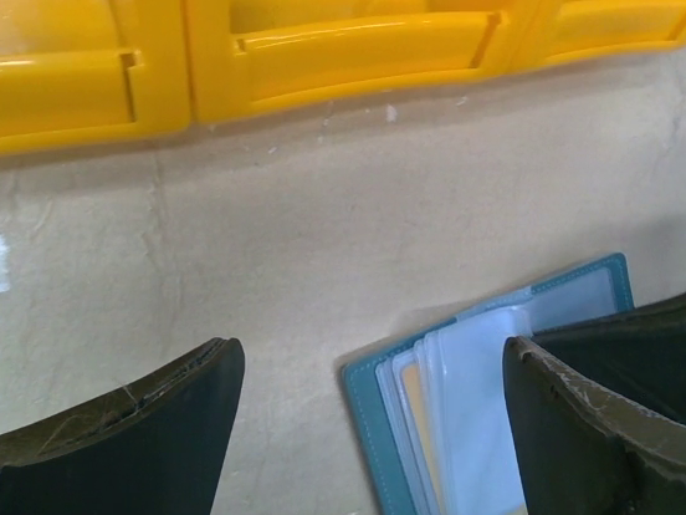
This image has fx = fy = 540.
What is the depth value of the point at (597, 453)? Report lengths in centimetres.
7.7 centimetres
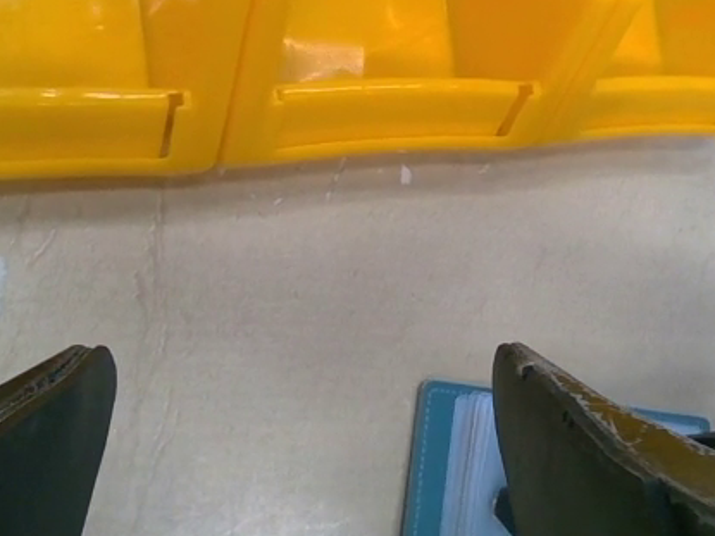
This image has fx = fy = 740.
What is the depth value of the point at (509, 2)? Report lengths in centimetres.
25.8 centimetres
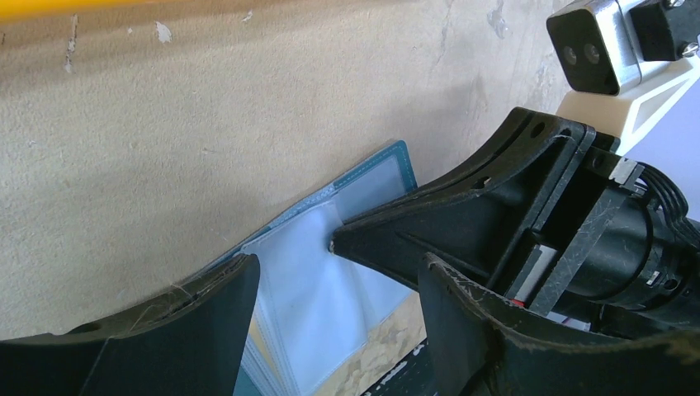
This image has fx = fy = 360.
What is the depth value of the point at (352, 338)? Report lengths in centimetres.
22.6 centimetres
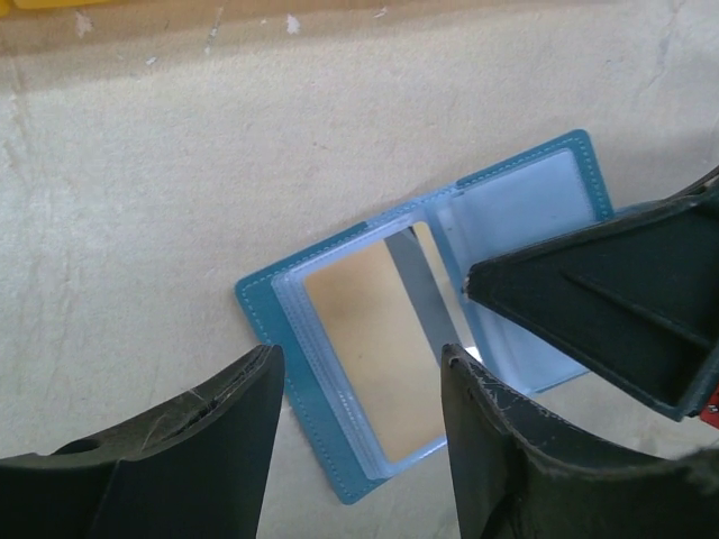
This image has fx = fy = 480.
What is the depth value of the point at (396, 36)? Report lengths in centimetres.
19.8 centimetres
